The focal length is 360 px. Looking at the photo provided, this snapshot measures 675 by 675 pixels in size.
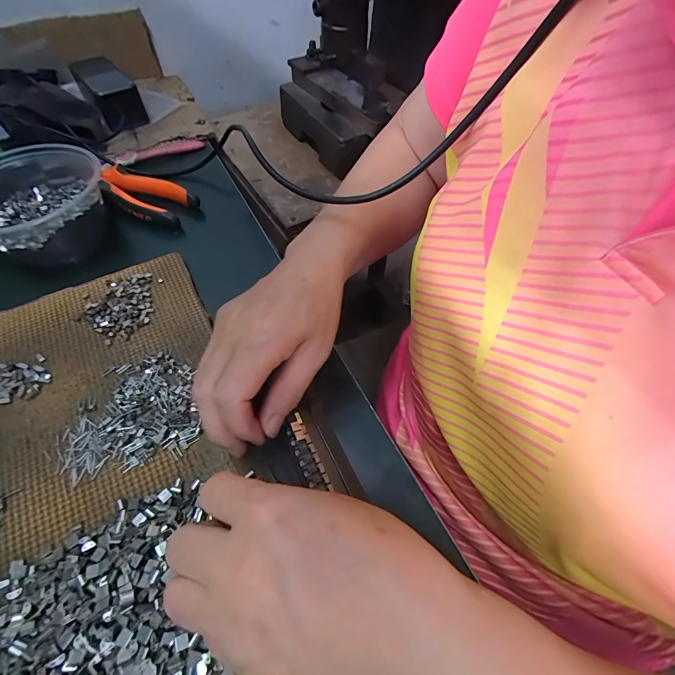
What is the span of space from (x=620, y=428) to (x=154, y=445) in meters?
0.259

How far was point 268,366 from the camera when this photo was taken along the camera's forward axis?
0.203m

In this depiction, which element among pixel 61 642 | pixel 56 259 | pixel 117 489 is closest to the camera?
pixel 61 642

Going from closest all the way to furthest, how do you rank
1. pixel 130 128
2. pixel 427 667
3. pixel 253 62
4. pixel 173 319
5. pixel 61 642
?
pixel 427 667, pixel 61 642, pixel 173 319, pixel 130 128, pixel 253 62

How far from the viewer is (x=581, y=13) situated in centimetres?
15.3

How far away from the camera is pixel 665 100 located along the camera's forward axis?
0.422ft

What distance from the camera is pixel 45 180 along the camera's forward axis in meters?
0.427

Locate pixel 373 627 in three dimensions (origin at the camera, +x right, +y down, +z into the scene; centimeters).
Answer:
(1.4, 10.9, 13.5)

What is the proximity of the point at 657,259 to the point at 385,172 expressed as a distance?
0.230 metres

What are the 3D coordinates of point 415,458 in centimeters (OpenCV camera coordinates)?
(6.4, 9.9, 29.5)

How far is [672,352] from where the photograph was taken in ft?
0.420

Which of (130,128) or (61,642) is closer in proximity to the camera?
(61,642)

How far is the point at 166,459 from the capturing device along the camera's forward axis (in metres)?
0.242

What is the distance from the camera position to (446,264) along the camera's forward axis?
0.669 ft

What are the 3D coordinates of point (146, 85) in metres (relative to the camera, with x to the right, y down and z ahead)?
(-0.303, -0.401, 0.571)

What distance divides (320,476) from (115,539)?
12.1 centimetres

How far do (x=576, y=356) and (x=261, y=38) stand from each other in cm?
76.5

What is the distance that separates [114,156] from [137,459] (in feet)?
1.300

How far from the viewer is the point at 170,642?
7.17 inches

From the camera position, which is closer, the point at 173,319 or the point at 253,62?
the point at 173,319

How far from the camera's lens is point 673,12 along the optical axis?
0.360 feet

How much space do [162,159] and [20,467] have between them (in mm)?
381

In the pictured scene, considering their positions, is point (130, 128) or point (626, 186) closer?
point (626, 186)
